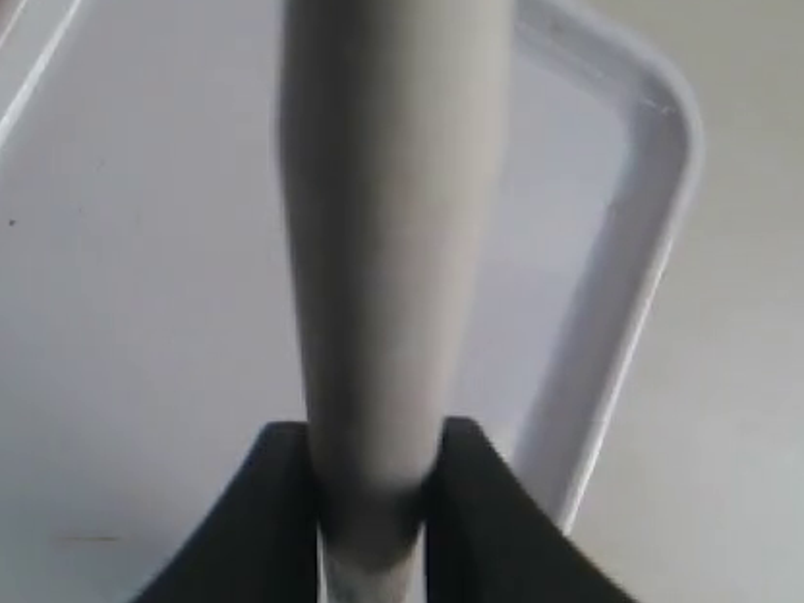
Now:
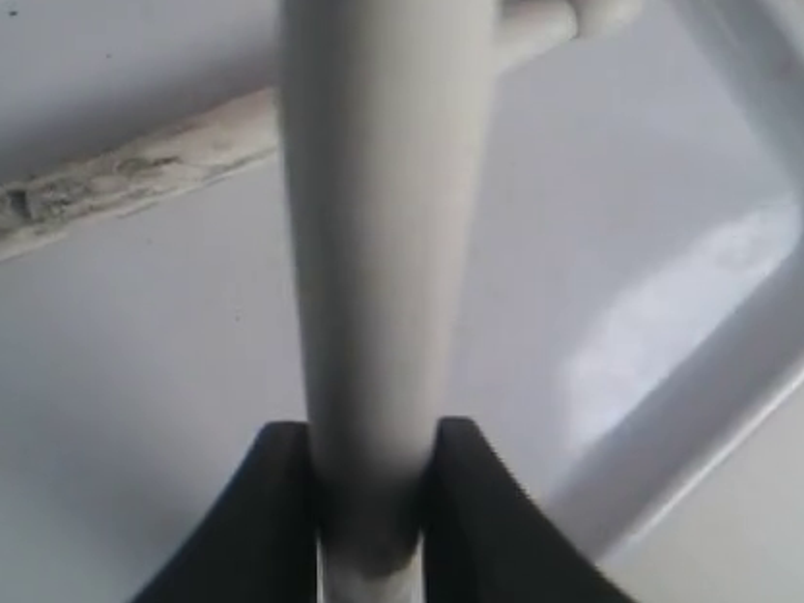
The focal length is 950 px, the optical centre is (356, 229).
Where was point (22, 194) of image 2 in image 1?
moved
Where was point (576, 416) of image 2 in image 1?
hidden
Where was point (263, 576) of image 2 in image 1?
on the gripper
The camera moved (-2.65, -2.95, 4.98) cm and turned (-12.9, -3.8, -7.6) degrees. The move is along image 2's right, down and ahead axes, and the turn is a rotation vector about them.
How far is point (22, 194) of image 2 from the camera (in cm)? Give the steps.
Same point in image 1: it moved, so can't triangulate
Estimated depth ≈ 17.8 cm
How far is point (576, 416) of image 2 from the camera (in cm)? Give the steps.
Same point in image 1: hidden, so can't triangulate
Estimated depth ≈ 21.8 cm
